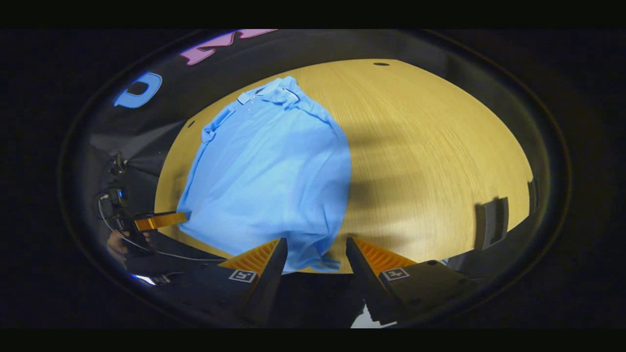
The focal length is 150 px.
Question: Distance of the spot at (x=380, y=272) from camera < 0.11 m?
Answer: yes

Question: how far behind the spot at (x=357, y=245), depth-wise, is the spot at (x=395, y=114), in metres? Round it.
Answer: 0.08 m

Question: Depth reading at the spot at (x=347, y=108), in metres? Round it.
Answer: 0.23 m

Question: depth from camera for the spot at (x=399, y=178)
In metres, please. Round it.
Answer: 0.17 m

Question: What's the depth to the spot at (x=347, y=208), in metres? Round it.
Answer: 0.18 m

